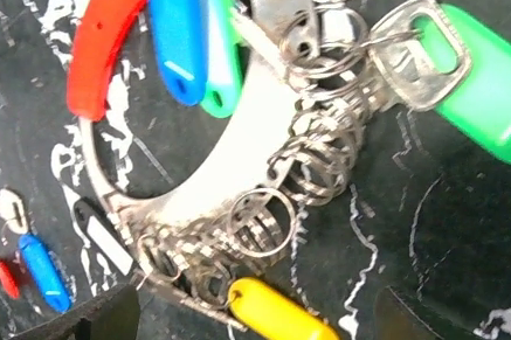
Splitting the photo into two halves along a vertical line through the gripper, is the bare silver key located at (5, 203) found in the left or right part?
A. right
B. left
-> B
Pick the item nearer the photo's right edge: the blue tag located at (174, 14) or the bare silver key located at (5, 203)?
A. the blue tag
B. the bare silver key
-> A
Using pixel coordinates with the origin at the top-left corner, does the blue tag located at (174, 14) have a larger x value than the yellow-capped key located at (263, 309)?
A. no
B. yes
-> A
